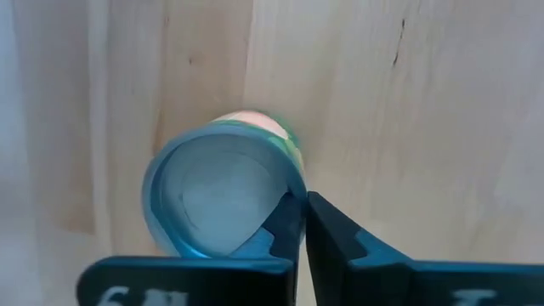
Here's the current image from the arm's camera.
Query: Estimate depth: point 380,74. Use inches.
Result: 5.5in.
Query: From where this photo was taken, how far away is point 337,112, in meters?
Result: 0.149m.
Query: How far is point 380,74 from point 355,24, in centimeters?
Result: 2.8cm.
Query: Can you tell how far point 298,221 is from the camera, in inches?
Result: 3.1in.
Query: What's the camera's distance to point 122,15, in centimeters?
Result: 15.2cm.
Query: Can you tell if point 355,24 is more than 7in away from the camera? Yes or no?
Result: No.
